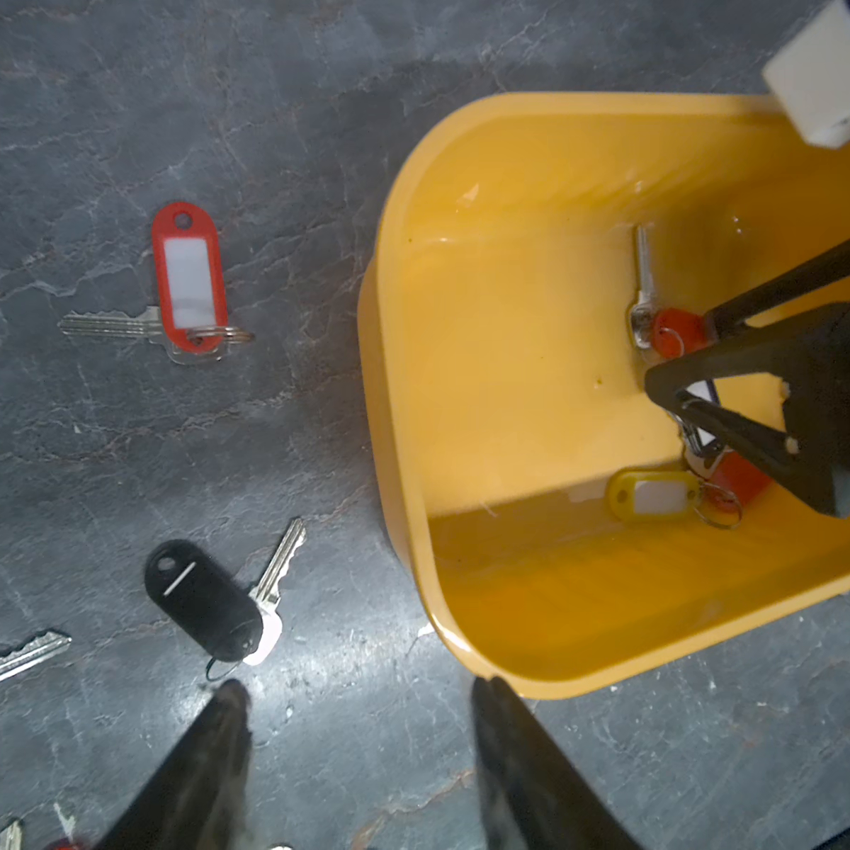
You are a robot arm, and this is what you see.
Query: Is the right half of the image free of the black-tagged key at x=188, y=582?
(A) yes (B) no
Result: A
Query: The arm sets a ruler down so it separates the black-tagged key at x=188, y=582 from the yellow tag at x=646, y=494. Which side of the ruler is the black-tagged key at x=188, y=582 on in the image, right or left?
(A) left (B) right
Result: A
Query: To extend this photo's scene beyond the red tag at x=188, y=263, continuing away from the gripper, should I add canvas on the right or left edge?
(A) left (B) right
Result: A
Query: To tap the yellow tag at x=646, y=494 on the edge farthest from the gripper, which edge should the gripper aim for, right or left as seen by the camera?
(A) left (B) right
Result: B
